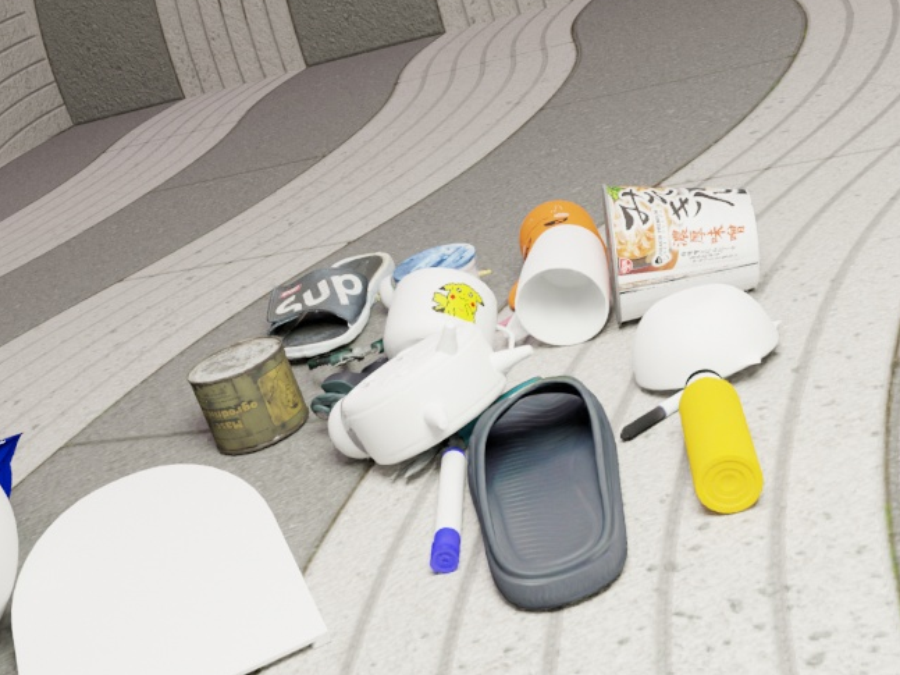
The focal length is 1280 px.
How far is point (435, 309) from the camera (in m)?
1.070
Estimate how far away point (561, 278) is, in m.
1.101
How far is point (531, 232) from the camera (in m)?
1.197
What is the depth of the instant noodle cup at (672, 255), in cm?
110.9
